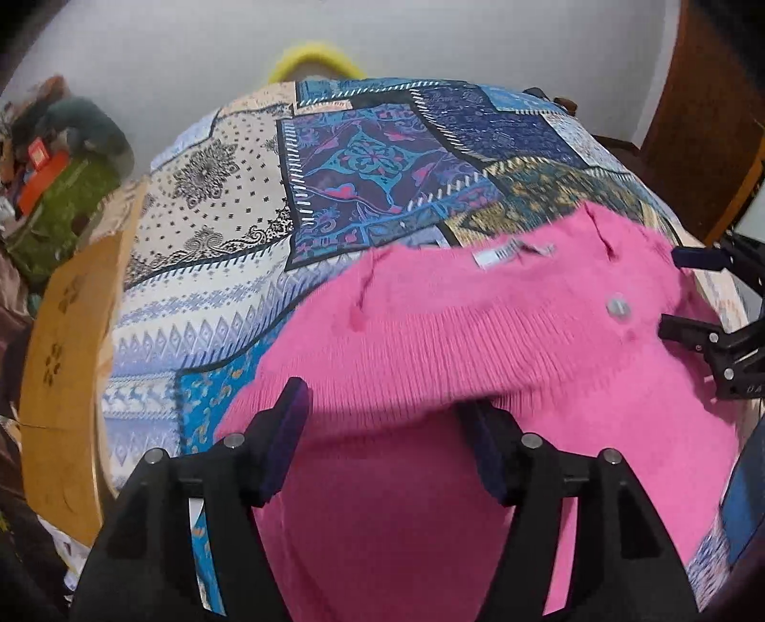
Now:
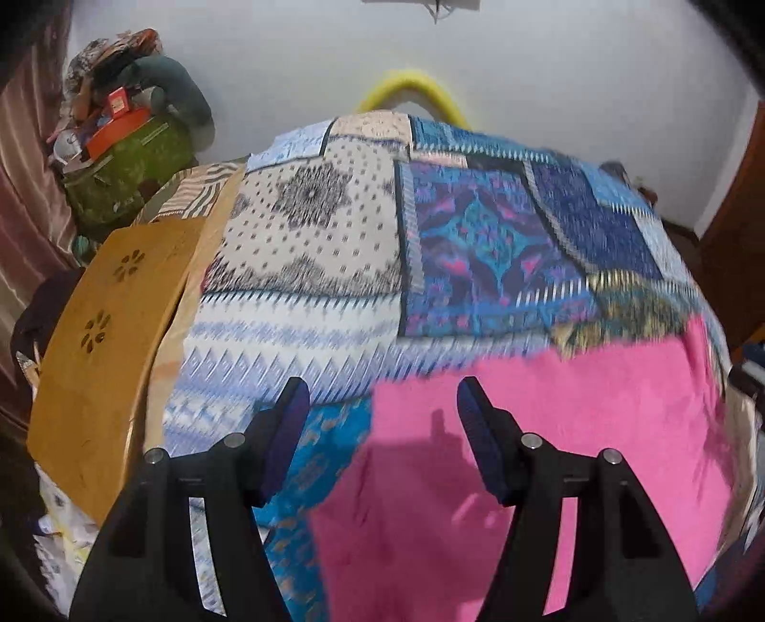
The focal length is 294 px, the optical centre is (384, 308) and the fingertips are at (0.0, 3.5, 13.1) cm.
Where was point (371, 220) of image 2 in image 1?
[258, 177]
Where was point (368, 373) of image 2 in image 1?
[265, 311]
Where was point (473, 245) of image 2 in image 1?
[357, 168]
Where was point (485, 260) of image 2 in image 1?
[370, 177]
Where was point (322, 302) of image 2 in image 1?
[223, 262]
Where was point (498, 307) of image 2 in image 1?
[389, 216]
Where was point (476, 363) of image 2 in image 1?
[359, 265]
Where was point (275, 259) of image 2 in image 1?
[178, 238]
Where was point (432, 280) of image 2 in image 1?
[321, 212]
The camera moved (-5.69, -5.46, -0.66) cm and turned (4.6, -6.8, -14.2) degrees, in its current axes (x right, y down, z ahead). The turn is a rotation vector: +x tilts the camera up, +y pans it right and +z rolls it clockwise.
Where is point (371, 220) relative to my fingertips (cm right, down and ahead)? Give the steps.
Match in image 1: (258, 177)
Lens distortion: too large to triangulate
Depth ≈ 32.9 cm
Right of the camera ≈ -1.4 cm
Down from the camera ≈ -10.2 cm
Offset = (right, down, depth) - fingertips = (-1.4, -10.2, 32.9) - (0.0, 3.5, 13.1) = (-1.4, -13.7, 19.8) cm
Between the fingers? no
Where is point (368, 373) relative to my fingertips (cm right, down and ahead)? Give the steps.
Match in image 1: (265, 311)
Lens distortion: too large to triangulate
Depth ≈ 24.4 cm
Right of the camera = (x - centre x) · depth / focal length = (368 - 384) · 24.4 / 294 = -1.3 cm
Down from the camera = (y - centre y) · depth / focal length = (373 - 308) · 24.4 / 294 = 5.4 cm
Offset = (right, down, depth) - fingertips = (-1.3, 5.4, 24.4) - (0.0, 3.5, 13.1) = (-1.3, 1.9, 11.3) cm
Between the fingers? no
